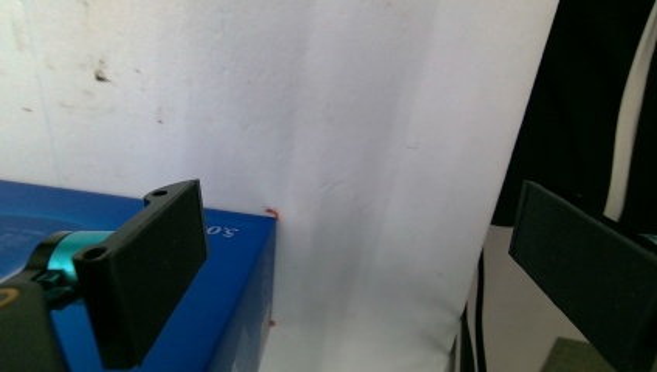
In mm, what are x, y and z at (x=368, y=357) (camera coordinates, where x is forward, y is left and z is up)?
(267, -31, -136)

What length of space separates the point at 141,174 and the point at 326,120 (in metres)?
0.130

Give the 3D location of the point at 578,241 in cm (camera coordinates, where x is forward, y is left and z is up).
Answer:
(7.8, -5.8, -1.3)

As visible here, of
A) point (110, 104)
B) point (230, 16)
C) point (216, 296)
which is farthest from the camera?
point (110, 104)

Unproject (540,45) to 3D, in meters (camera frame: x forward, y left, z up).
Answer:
(0.184, -0.117, 0.078)

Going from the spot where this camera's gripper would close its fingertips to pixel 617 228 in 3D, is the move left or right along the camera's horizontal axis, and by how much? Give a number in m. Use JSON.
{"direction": "right", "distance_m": 0.052}

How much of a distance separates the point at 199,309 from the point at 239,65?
5.31 inches

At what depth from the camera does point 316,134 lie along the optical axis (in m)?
0.209

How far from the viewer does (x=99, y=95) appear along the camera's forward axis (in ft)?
0.686

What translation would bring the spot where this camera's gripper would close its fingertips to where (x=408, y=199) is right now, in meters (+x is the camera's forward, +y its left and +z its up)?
(0.106, -0.042, -0.001)

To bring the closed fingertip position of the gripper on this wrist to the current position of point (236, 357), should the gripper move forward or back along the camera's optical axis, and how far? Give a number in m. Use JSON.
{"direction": "forward", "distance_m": 0.041}

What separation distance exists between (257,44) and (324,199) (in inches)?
4.04

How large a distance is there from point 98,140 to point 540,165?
0.349 metres

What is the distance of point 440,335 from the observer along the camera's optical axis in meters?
0.256

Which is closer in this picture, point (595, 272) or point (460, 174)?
point (595, 272)

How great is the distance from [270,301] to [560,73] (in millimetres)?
292

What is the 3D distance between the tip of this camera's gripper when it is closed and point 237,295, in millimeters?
78

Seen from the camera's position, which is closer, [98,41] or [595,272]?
[595,272]

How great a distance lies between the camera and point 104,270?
0.061 m

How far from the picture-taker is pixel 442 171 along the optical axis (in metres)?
0.212

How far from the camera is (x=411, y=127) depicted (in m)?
0.204

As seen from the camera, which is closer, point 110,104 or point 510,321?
point 110,104

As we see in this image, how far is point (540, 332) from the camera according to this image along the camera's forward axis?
104.4 cm

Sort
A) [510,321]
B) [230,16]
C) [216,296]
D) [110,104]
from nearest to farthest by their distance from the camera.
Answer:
[216,296]
[230,16]
[110,104]
[510,321]

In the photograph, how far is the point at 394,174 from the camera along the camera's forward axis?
0.215 meters

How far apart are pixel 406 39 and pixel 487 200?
113 millimetres

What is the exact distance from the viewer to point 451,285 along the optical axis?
24.1 cm
